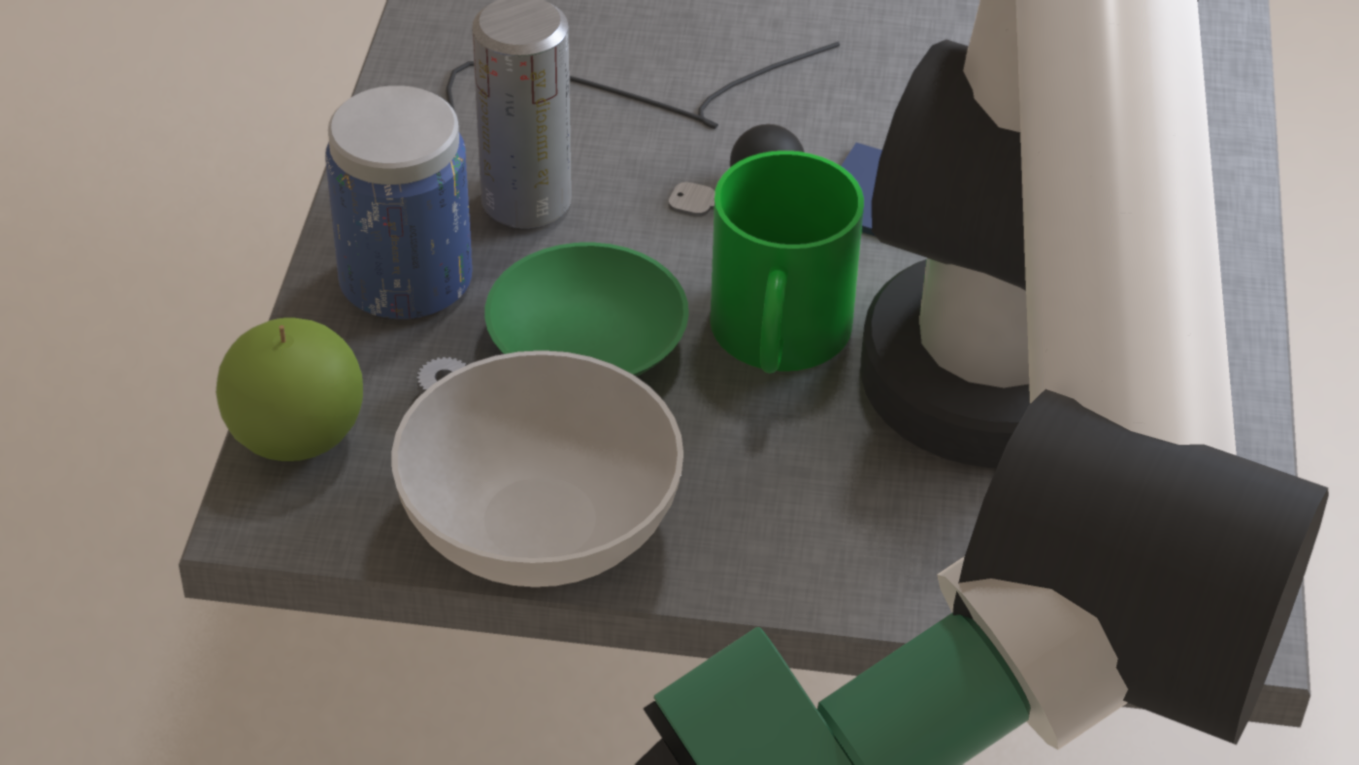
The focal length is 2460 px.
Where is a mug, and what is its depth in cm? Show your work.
Location: (785, 283)
Edges: (781, 369), (791, 151)
Apparent span = √((791 - 781)² + (369 - 151)²) = 218 px
True span ≈ 12.0 cm
Distance = focal length × true span / apparent span = 2460 × 12.0 / 218 = 135.4 cm
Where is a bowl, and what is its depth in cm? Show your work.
Location: (589, 305)
Edges: (491, 287), (686, 320)
Apparent span = √((686 - 491)² + (320 - 287)²) = 198 px
True span ≈ 11.0 cm
Distance = focal length × true span / apparent span = 2460 × 11.0 / 198 = 136.7 cm
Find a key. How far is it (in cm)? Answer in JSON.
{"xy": [692, 199], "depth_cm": 145.3}
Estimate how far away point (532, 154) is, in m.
1.392
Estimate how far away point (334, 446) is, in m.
1.290
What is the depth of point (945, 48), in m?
1.242
